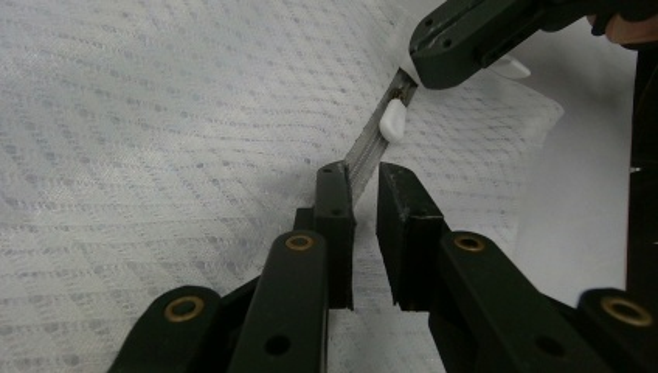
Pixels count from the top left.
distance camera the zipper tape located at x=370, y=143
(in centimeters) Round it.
12 centimeters
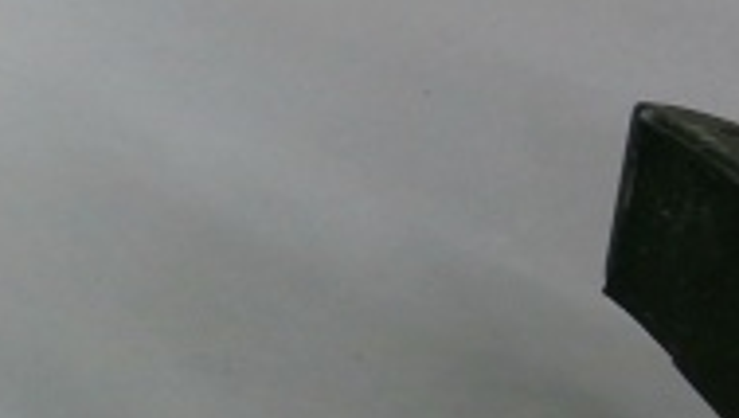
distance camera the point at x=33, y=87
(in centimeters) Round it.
14 centimeters
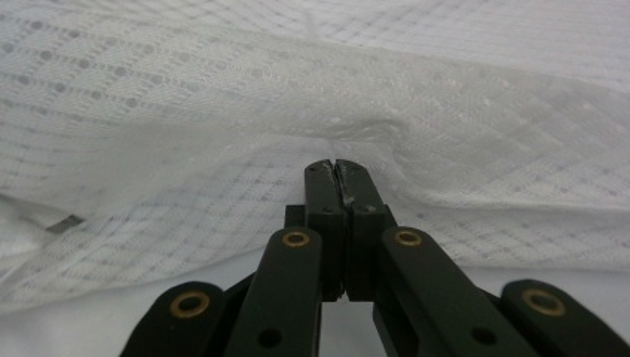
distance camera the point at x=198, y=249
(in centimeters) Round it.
12 centimeters
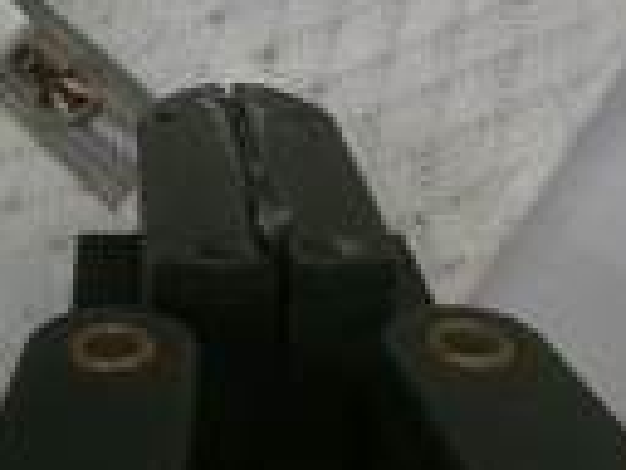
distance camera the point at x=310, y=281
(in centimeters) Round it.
7 centimeters
